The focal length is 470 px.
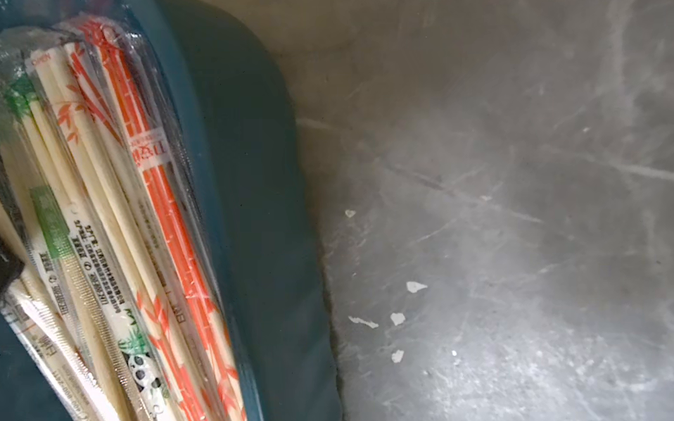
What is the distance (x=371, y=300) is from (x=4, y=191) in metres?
0.149

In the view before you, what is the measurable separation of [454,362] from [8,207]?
178mm

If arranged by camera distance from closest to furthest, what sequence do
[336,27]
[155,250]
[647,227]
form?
[647,227] → [336,27] → [155,250]

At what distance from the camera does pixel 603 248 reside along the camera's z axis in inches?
5.38

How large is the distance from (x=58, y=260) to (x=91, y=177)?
0.126ft

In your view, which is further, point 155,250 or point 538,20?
point 155,250

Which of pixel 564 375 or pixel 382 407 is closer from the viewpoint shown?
pixel 564 375

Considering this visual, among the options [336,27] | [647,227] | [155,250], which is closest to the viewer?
[647,227]

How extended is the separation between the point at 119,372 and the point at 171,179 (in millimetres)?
81

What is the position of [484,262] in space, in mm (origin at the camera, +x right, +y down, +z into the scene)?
(44, 16, 149)

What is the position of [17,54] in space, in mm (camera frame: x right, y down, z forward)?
(-112, -50, 162)

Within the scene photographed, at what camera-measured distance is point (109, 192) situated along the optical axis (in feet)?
0.551

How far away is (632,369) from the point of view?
13.9cm

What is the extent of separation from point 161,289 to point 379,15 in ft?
0.374

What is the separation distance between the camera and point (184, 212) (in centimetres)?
17.2

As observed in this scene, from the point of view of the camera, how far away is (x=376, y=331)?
0.547ft

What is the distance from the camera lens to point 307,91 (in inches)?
6.31

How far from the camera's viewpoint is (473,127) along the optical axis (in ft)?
0.472

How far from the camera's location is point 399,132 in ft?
0.497

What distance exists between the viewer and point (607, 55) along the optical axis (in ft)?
0.426

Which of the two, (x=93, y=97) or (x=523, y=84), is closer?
(x=523, y=84)

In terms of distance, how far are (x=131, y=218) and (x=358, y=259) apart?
0.085m

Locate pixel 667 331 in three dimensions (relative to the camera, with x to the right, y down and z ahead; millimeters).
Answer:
(88, 32, 134)
